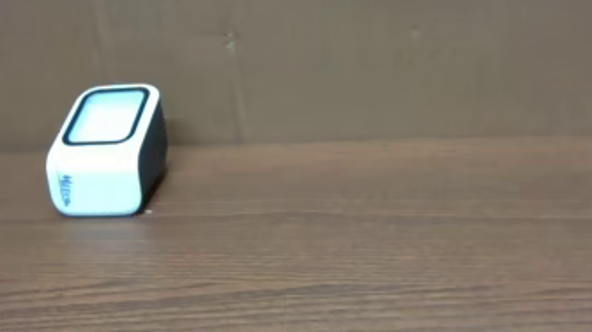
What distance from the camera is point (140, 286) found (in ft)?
1.389

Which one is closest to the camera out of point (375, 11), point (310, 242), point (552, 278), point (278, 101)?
point (552, 278)

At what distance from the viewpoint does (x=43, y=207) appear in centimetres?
55.4

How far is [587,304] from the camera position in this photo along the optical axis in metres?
0.366

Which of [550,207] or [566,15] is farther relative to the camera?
[566,15]

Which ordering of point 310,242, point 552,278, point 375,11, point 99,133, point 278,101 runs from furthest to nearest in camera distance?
point 278,101 > point 375,11 > point 99,133 > point 310,242 > point 552,278

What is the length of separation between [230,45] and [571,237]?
373mm

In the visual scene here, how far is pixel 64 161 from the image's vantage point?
50.8 centimetres

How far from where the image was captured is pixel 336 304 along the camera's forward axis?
0.388 meters

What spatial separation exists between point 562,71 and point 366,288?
1.063 feet

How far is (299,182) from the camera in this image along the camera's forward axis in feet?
1.812

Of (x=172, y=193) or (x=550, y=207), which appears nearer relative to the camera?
(x=550, y=207)

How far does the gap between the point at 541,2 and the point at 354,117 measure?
21.1cm

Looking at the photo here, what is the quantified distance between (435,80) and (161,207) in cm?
30.2

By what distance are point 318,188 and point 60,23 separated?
34.3 cm

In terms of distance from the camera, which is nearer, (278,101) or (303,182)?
(303,182)

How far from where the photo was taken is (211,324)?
380 millimetres

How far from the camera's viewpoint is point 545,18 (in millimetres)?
548

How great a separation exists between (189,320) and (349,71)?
1.053 ft

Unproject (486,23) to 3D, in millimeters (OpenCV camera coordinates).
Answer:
(185, -138, 558)

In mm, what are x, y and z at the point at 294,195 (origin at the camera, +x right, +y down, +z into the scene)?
(-2, 27, 531)

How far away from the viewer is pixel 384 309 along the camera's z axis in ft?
1.243

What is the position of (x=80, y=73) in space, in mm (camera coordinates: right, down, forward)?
(-246, -106, 647)
